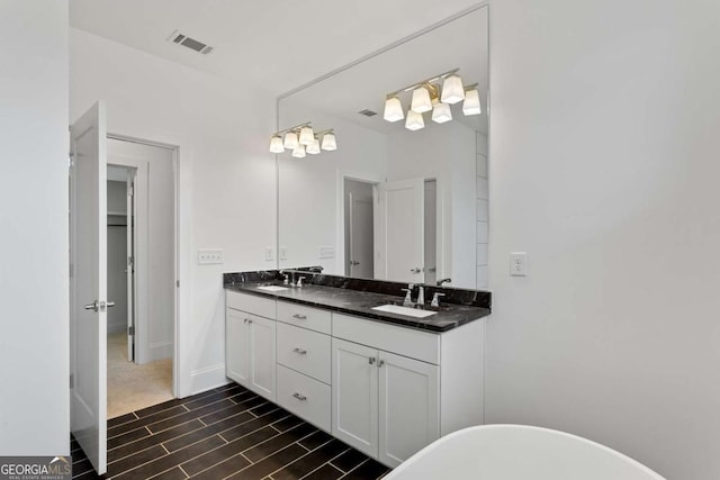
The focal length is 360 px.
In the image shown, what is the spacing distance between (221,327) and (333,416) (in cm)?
145

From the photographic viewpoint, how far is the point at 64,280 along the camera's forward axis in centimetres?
161

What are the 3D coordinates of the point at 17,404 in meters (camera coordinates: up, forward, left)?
(-0.68, 1.49, 1.43)

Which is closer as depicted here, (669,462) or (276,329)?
(669,462)

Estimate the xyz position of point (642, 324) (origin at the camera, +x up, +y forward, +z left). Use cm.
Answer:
(-38, 160, -127)

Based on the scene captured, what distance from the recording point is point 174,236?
113 inches

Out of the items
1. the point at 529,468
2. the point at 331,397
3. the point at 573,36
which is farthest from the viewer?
the point at 331,397

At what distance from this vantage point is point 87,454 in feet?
6.68

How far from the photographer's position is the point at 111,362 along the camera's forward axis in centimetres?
363

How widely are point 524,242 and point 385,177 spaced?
1.14 meters

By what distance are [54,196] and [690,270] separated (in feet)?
9.03

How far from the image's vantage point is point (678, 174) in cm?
152

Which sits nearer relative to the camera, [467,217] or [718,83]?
[718,83]

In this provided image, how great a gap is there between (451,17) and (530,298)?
1.74 meters

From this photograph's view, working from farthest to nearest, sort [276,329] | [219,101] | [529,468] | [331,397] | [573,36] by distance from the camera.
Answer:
1. [219,101]
2. [276,329]
3. [331,397]
4. [573,36]
5. [529,468]

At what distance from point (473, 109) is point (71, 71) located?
2.60m

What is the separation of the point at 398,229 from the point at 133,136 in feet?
6.73

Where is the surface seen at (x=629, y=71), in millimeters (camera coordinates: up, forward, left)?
(768, 1628, -1226)

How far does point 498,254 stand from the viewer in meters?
2.02

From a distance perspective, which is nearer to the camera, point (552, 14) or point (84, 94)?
point (552, 14)

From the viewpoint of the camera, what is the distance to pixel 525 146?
1.93m

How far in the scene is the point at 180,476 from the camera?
1889 mm

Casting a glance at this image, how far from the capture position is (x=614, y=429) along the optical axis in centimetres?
166
